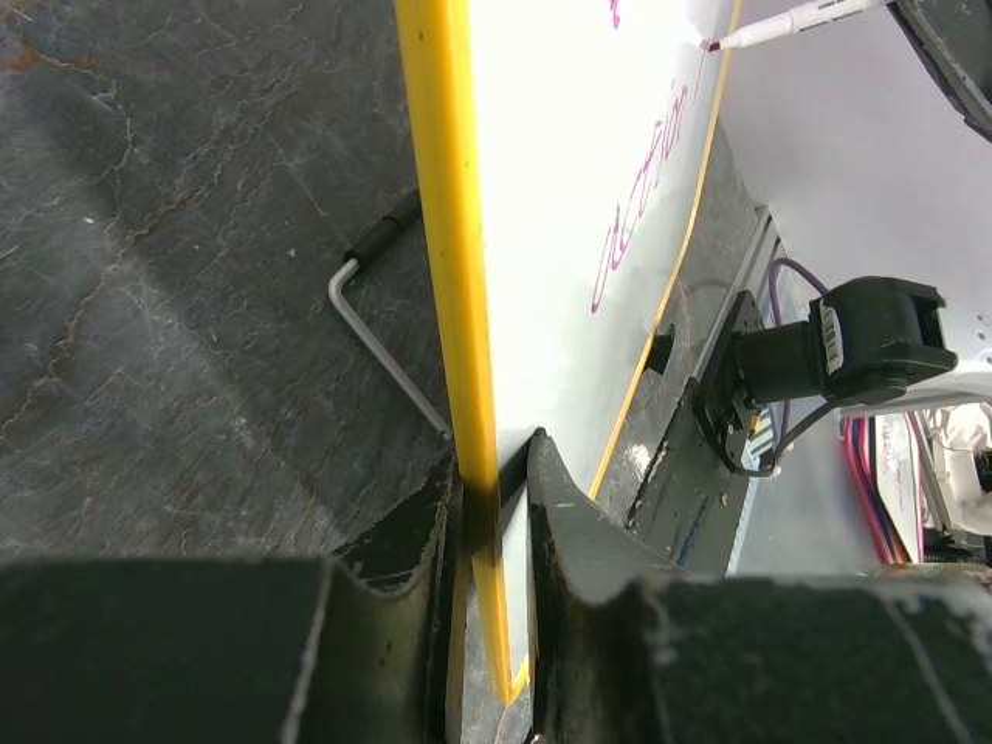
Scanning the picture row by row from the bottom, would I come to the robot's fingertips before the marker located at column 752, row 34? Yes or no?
Yes
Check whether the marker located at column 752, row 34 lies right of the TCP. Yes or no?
Yes
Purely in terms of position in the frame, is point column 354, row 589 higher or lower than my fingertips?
Lower
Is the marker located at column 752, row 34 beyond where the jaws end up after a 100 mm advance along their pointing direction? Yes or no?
Yes
